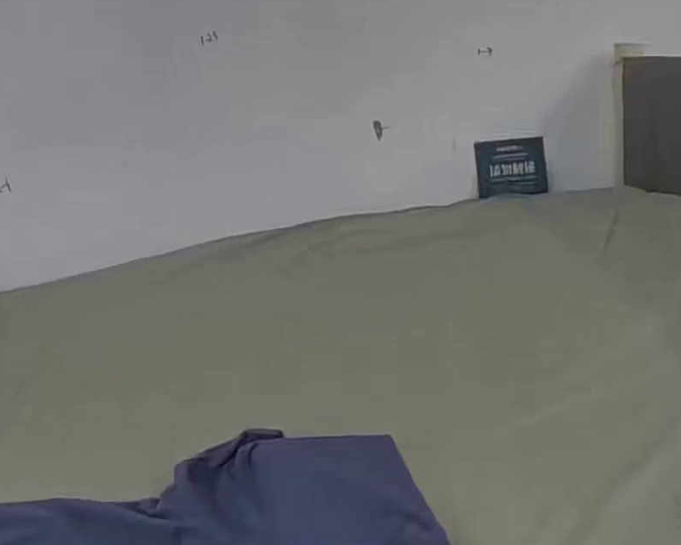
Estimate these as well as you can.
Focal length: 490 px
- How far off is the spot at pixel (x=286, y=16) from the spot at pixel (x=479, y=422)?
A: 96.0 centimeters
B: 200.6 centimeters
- A
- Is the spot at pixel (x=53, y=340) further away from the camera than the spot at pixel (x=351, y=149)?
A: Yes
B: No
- B
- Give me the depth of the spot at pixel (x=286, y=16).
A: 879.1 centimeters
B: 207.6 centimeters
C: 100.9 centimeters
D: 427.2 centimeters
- C
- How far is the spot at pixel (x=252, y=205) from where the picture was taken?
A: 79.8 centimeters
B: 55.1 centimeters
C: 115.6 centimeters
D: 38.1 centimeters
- C
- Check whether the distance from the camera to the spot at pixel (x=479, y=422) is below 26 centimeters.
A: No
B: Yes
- A
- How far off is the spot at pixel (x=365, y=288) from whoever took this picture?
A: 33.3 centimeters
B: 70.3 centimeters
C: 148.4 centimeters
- B
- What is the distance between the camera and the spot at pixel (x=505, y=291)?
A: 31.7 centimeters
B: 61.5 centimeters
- B
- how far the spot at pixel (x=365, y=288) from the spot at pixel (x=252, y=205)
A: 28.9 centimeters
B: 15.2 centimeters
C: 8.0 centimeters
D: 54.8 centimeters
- D
